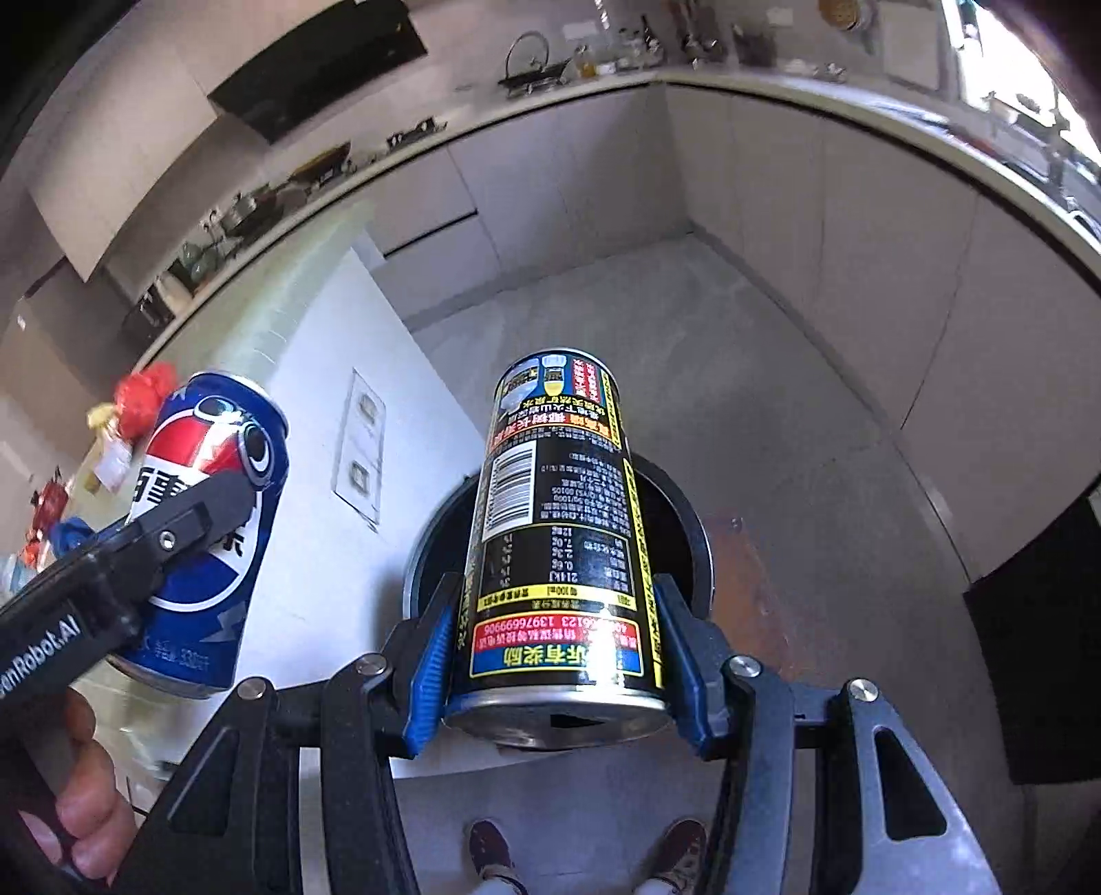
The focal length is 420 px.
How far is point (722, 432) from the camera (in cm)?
107.9
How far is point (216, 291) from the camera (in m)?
1.34
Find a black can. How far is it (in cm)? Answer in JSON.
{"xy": [556, 632], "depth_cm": 7.8}
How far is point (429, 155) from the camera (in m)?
1.19
